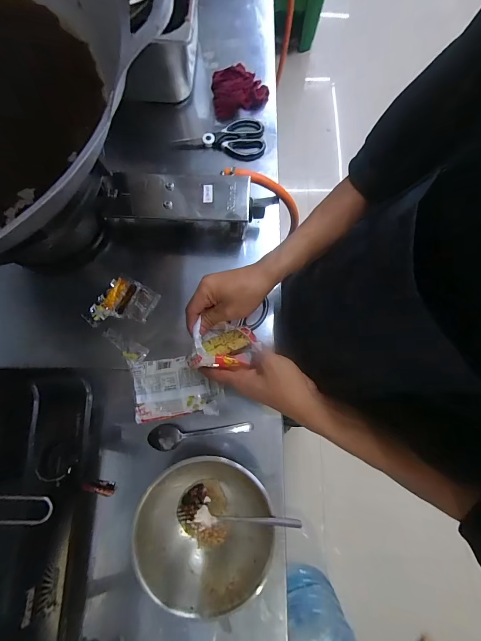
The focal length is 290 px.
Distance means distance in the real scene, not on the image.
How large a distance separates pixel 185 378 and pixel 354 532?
1483 millimetres

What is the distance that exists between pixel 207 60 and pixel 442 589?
235.8 cm

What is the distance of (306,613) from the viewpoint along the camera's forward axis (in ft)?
3.333

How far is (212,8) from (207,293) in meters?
0.745

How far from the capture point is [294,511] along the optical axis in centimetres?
131.8

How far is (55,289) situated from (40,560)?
57.7cm

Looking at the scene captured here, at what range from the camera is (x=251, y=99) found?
59.9 centimetres

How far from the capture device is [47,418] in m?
0.485

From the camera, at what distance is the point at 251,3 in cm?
68.3

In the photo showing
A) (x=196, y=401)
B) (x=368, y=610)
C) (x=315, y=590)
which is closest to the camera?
(x=196, y=401)

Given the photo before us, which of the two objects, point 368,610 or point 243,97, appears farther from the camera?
point 368,610

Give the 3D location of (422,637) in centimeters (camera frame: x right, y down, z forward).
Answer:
(77.4, 134.6, 122.5)

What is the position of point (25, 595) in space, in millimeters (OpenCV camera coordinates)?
(-281, 361, 378)

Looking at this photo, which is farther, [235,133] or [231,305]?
[235,133]

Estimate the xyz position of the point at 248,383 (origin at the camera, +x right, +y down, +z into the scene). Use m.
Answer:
(0.009, 0.073, 0.334)

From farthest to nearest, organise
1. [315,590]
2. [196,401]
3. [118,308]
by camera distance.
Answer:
[315,590] > [118,308] > [196,401]

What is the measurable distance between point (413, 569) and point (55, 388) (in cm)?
187.8

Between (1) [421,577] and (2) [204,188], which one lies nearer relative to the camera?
(2) [204,188]

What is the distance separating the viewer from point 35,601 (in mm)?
382

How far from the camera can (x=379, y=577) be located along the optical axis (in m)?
1.357

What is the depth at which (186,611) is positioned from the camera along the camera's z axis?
0.380m

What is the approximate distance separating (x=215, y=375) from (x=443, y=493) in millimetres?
263

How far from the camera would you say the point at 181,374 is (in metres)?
0.469
